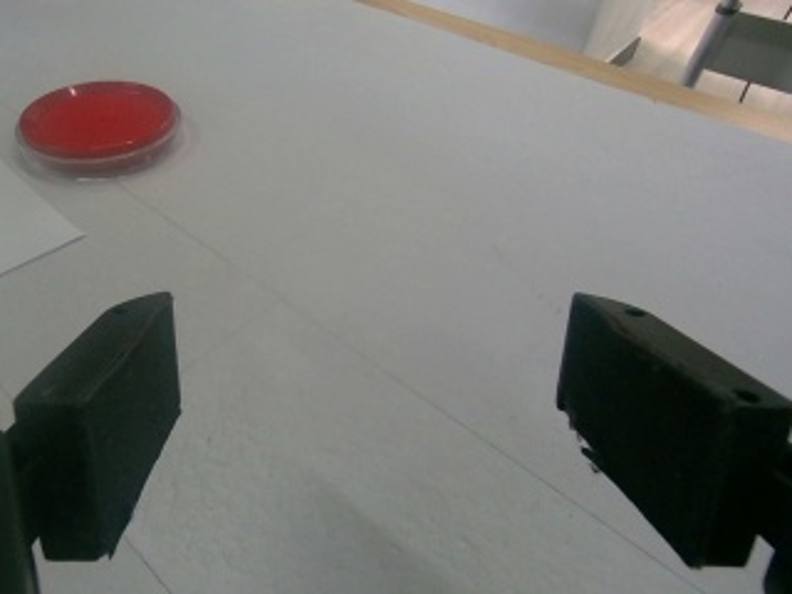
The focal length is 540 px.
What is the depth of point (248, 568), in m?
0.14
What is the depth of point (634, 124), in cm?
31.8
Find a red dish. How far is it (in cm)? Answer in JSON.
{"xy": [97, 127], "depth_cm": 26.4}
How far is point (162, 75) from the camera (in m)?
0.34
